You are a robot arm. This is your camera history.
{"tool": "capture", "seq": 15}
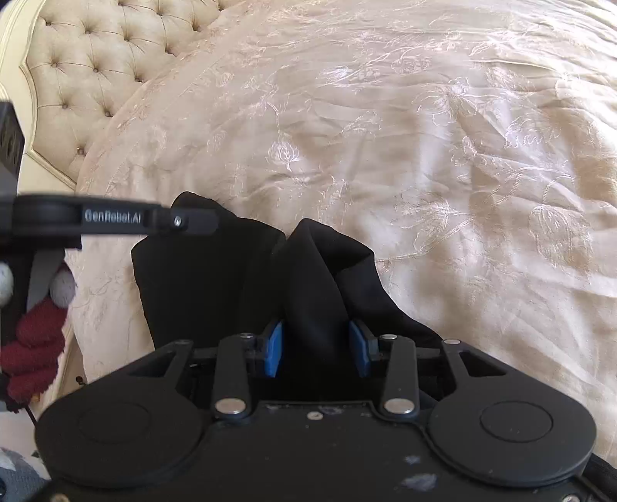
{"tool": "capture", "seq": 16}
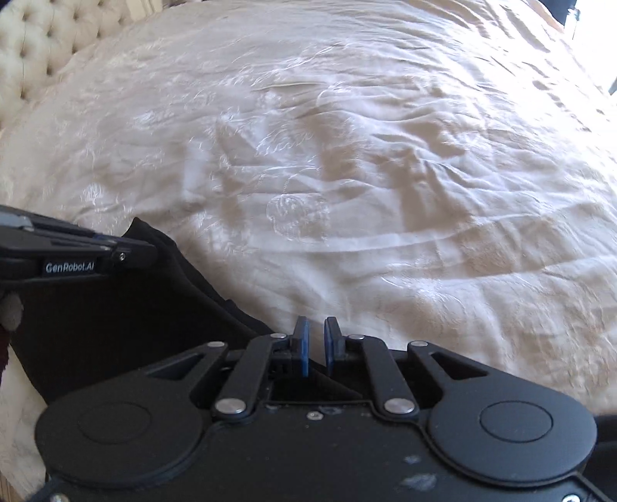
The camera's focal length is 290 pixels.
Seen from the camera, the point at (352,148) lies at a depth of 273 millimeters.
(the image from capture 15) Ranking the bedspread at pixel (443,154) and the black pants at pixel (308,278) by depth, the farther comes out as the bedspread.
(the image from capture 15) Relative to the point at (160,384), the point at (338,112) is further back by 241 millimeters.
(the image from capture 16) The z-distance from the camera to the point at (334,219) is 237 millimeters.
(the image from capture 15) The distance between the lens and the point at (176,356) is 75 millimeters.
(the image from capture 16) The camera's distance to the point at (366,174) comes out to 257 millimeters.
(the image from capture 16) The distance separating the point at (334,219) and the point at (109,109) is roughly 560 millimeters.
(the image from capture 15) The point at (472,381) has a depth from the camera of 60 millimeters.
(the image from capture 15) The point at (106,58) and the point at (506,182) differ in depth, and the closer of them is the point at (506,182).
